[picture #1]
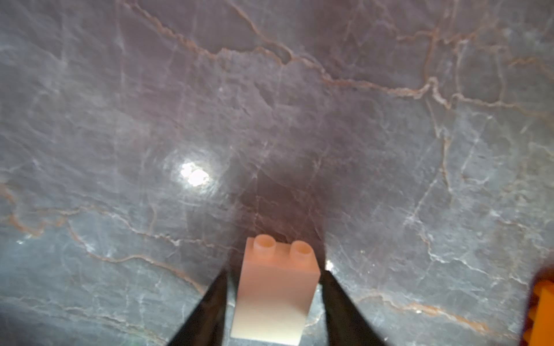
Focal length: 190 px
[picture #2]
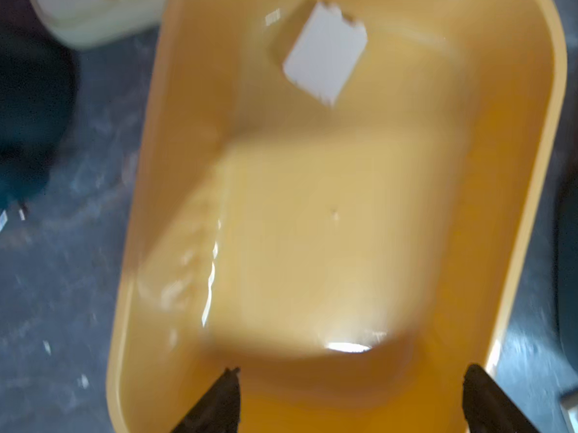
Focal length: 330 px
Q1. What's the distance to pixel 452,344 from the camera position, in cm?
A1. Around 16.4 cm.

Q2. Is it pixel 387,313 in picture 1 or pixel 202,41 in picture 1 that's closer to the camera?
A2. Pixel 202,41 in picture 1.

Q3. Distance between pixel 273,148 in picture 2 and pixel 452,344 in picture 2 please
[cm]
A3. Around 14.2 cm.

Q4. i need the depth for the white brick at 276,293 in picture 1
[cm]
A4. Around 8.0 cm.

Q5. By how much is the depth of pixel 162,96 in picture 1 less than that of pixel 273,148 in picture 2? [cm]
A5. 12.1 cm.

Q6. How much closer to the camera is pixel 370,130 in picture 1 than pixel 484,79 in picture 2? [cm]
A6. 8.4 cm.

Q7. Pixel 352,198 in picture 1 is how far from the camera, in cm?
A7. Around 8.6 cm.

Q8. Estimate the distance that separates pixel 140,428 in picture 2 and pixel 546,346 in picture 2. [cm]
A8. Around 23.2 cm.

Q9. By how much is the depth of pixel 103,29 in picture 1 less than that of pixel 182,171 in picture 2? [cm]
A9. 9.6 cm.

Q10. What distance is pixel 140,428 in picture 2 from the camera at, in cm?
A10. Around 16.2 cm.

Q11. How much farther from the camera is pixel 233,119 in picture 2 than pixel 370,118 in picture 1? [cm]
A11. 11.3 cm.

